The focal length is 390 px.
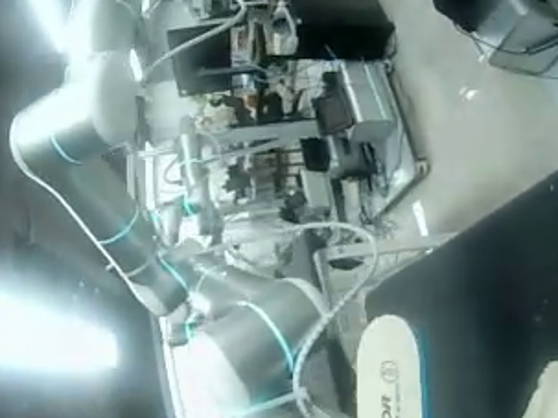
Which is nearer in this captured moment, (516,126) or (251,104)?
(516,126)

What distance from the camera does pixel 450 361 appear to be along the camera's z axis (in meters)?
0.45

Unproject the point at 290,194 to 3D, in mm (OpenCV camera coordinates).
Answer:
(102, -139, 3645)

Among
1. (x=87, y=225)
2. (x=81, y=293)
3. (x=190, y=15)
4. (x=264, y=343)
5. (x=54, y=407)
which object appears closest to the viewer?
(x=264, y=343)

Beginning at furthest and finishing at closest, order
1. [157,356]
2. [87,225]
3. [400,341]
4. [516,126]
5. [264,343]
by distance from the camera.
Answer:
[157,356]
[516,126]
[87,225]
[264,343]
[400,341]

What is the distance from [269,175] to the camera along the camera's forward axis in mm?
3749

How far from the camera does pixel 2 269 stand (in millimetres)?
2045

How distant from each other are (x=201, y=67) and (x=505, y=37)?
167.5cm

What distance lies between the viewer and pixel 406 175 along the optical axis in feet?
6.19

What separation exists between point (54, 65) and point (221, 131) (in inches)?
92.52

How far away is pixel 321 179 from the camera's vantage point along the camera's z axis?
318.5 cm

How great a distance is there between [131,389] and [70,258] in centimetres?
166.9

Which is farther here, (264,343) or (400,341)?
(264,343)

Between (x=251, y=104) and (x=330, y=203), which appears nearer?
(x=251, y=104)

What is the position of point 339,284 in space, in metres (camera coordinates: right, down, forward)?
(0.228, 0.281, 1.426)

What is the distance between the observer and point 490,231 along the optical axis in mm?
357

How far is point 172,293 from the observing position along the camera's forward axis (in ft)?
2.34

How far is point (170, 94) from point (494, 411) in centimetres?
484.9

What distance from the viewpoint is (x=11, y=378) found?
1.92 meters

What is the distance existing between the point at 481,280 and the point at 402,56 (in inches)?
70.71

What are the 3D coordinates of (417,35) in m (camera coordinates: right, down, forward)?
(0.638, -0.887, 1.699)

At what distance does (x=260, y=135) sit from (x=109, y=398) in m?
2.90

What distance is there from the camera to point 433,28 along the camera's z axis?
1550 millimetres
